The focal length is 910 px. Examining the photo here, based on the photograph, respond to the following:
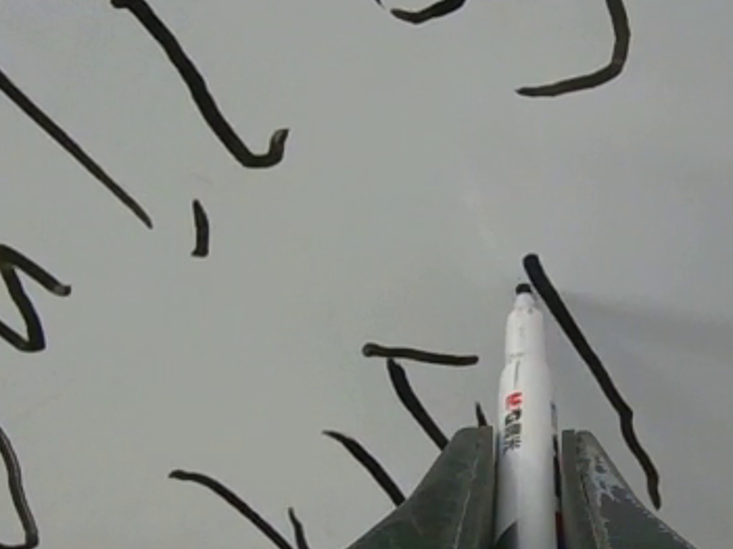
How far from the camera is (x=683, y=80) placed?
169 millimetres

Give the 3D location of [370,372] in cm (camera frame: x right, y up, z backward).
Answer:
(0.2, -2.1, -20.1)

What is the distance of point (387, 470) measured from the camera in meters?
0.213

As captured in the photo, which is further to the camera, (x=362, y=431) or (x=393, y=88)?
(x=362, y=431)

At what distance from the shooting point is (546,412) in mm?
144

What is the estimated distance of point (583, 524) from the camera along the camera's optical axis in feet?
0.321

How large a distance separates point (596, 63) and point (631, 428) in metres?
0.088

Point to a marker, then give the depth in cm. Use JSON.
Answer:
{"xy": [521, 380], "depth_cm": 15.2}

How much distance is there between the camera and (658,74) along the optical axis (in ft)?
0.552

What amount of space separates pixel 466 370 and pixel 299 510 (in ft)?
0.177

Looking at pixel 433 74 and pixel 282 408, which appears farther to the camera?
pixel 282 408

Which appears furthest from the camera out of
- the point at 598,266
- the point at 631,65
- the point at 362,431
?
the point at 362,431

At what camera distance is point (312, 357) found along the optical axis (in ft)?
0.653

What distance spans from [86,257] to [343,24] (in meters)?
0.068

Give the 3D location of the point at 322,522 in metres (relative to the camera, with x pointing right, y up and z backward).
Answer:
(-0.010, -0.059, -0.220)

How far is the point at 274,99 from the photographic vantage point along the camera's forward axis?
0.173m

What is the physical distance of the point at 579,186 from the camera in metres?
0.179

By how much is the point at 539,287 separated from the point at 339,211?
0.045 metres
